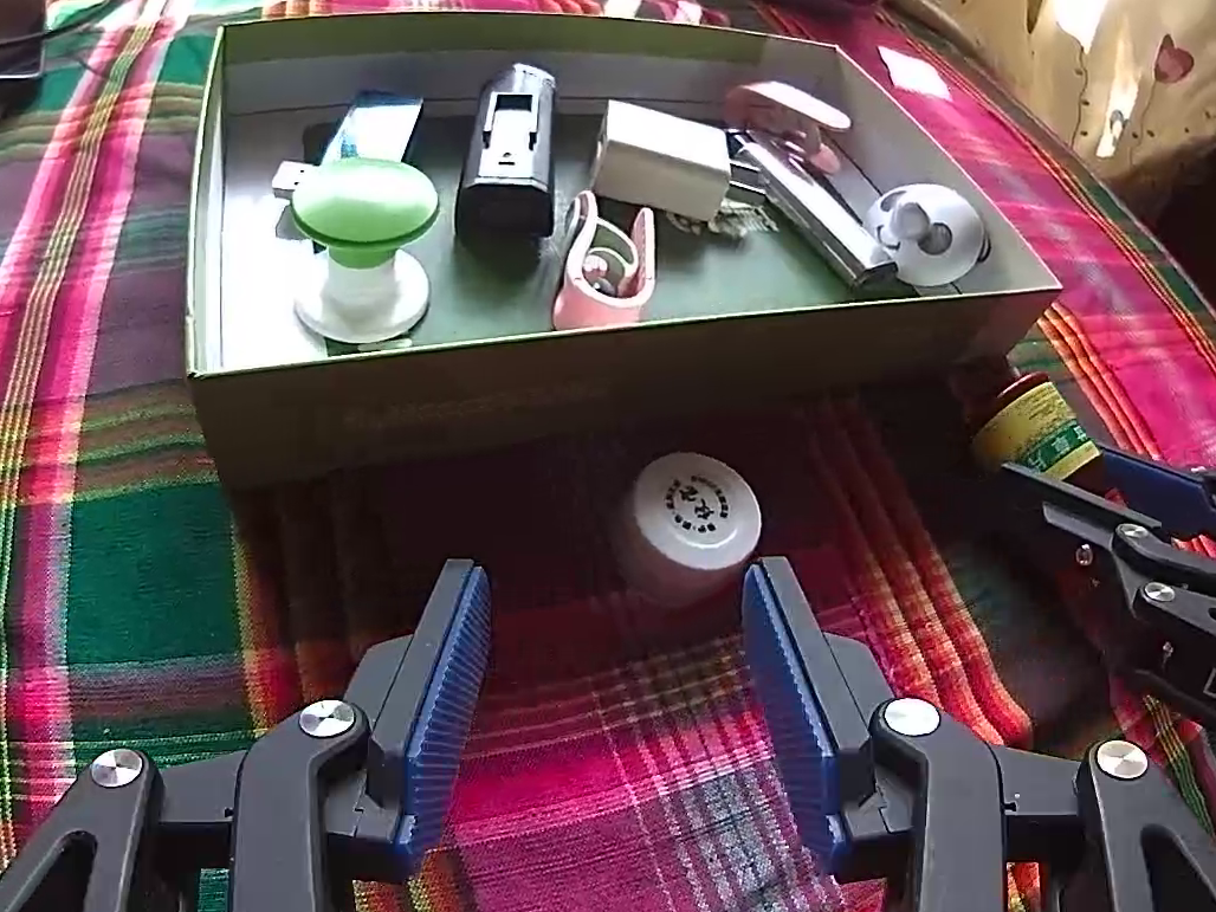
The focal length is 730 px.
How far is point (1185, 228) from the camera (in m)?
0.734
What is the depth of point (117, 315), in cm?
15.3
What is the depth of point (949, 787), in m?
0.063
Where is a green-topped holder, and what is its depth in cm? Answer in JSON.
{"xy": [360, 207], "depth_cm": 14.7}
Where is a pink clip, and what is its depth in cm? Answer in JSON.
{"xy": [609, 272], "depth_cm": 18.2}
